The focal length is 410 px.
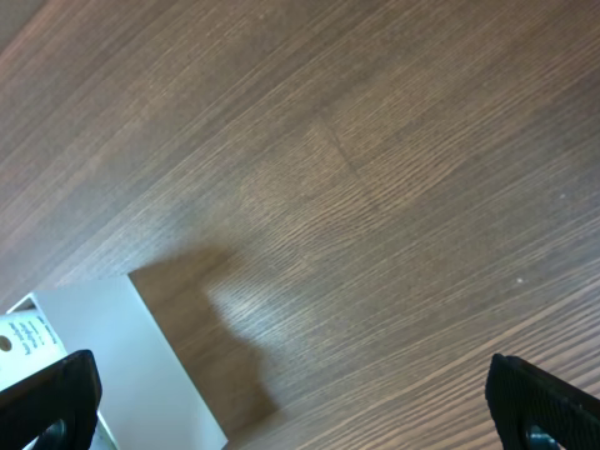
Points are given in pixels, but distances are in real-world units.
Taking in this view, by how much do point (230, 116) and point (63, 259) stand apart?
230mm

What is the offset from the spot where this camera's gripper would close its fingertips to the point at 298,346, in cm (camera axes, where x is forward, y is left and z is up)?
(25.2, 0.2, -7.0)

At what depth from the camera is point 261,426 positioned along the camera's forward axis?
357mm

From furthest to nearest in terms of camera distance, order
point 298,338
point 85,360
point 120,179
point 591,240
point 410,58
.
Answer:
point 120,179 → point 298,338 → point 410,58 → point 591,240 → point 85,360

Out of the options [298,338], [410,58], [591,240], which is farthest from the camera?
[298,338]

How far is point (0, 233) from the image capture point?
438mm

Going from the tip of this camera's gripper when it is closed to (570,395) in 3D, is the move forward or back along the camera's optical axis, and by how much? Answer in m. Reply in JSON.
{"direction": "back", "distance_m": 0.025}

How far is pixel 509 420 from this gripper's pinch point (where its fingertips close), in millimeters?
46

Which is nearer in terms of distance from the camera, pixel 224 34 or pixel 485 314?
pixel 485 314

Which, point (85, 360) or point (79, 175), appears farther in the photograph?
point (79, 175)

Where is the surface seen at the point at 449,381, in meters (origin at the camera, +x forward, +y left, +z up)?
(0.313, -0.116, -0.122)

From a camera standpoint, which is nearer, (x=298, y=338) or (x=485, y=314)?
(x=485, y=314)

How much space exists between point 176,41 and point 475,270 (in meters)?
0.33

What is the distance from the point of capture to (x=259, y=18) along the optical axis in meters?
0.35

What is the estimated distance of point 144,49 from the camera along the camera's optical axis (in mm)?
385

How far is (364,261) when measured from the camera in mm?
330

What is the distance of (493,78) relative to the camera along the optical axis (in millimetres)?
301

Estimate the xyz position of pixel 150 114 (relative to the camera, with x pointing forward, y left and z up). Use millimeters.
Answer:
(384, 141, 105)

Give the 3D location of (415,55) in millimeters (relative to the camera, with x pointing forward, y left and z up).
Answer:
(317, -91, 134)

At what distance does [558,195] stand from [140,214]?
1.160 feet

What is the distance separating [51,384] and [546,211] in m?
0.32

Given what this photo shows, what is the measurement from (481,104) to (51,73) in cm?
41.4

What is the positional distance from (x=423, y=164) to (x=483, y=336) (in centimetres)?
14.0

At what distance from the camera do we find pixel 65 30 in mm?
411

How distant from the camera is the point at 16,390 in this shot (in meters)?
0.07

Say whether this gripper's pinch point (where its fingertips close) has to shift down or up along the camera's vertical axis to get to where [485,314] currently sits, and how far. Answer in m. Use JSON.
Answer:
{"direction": "down", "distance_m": 0.033}

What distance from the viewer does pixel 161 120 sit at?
381 mm
